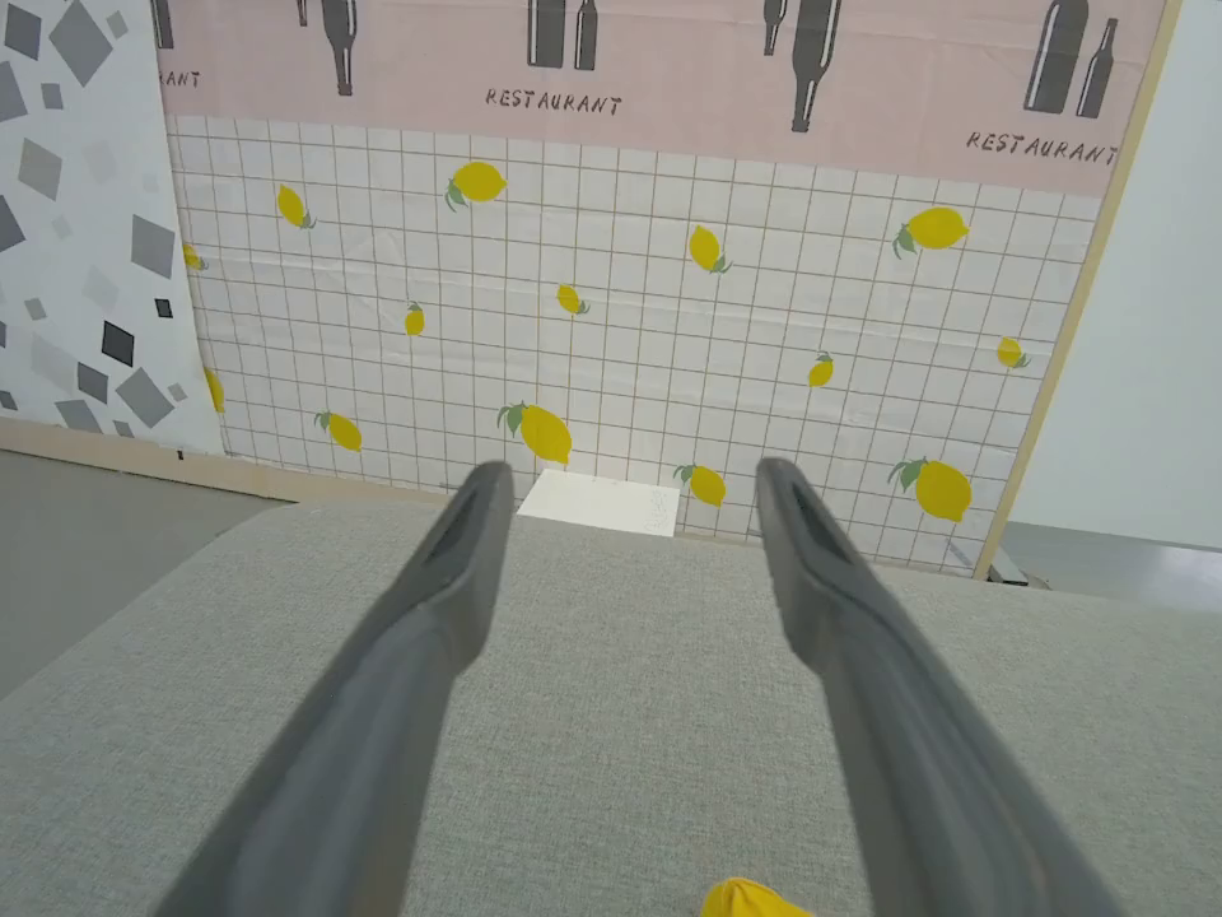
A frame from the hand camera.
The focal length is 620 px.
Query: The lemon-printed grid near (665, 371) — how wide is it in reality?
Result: Something like 18.1in.
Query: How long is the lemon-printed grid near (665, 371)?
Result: Around 48.7in, longest side.
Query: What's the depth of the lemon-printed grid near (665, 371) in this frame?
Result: 35.0in.
